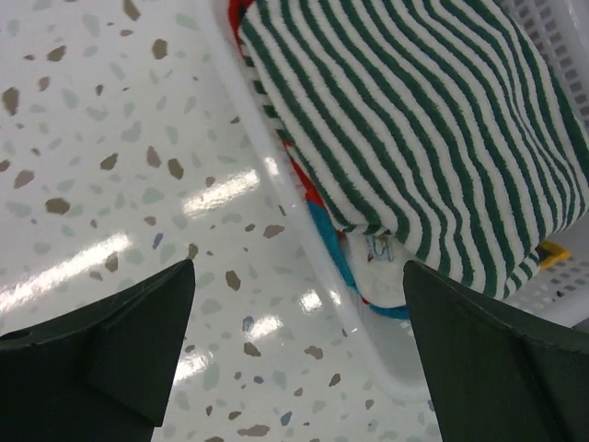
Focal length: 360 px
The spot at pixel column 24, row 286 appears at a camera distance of 33.1 centimeters.
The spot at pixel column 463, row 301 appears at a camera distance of 9.9 centimeters.
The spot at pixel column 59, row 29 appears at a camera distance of 32.6 centimeters.
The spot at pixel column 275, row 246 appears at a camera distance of 35.5 centimeters.
